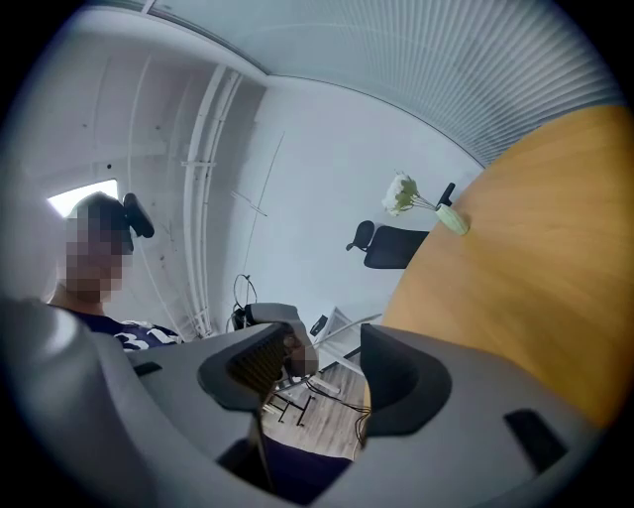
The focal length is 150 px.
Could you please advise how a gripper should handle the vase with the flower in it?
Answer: Grip the body of the vase gently and keep it upright, taking care not to crush the flower.
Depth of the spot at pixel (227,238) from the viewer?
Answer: About 2.00 metres
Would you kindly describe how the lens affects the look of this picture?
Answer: The wide-angle fisheye lens makes straight lines look curved and leaves the corners dark.
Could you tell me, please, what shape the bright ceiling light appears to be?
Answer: The visible part of it looks roughly rectangular.
